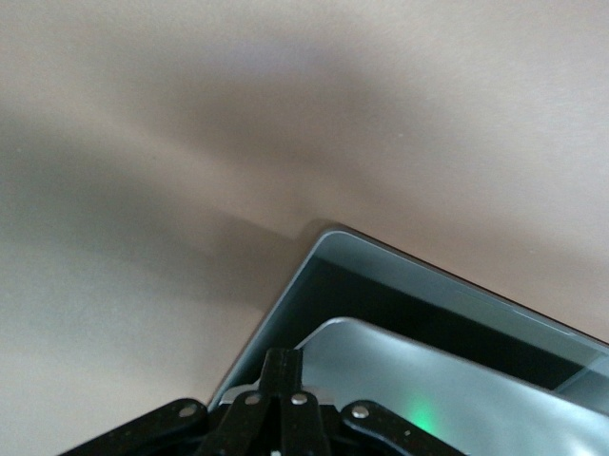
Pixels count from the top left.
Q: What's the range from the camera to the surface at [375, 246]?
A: 7.3 inches
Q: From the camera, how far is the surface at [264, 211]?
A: 6.9 inches
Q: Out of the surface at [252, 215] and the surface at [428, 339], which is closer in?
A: the surface at [252, 215]
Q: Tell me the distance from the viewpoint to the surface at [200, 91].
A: 5.7 inches
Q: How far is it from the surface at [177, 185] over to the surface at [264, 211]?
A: 1.6 inches
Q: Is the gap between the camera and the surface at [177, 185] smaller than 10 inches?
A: yes
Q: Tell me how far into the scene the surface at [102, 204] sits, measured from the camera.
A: 6.6 inches
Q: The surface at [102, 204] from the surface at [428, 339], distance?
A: 7.7 inches
